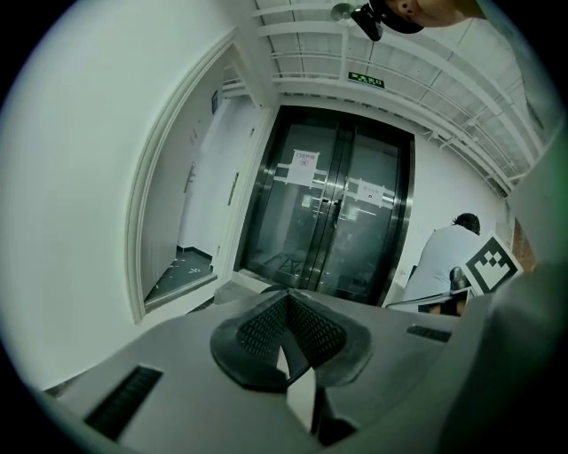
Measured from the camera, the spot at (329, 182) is 1.506 meters away.
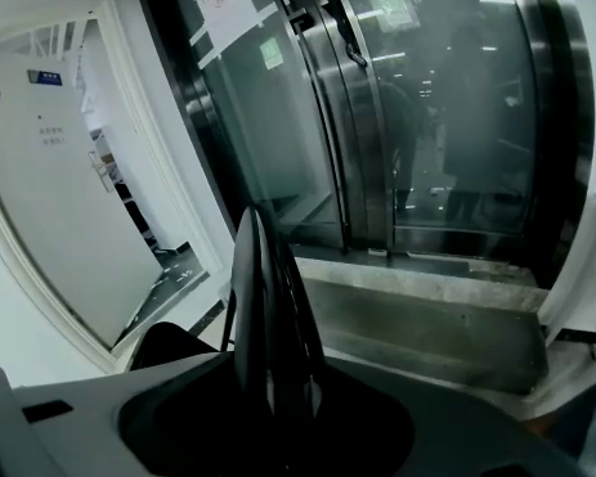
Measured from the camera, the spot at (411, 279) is 0.879 meters away.
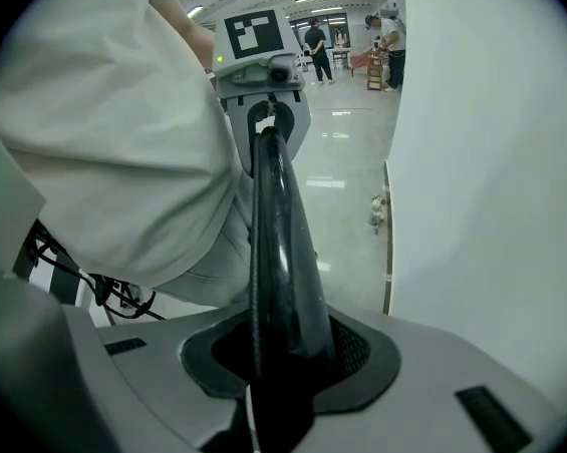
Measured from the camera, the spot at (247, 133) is 0.157 meters away.
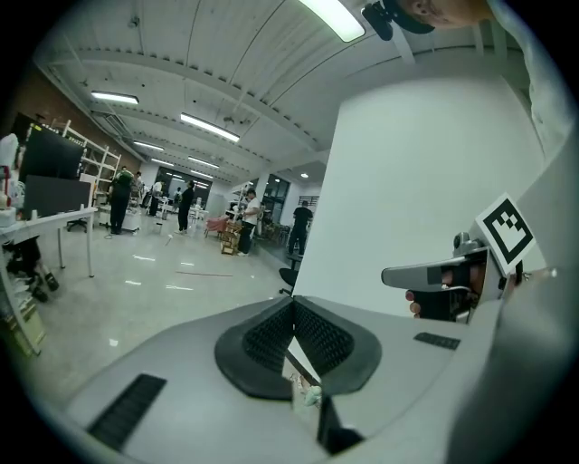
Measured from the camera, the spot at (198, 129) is 2.688 meters away.
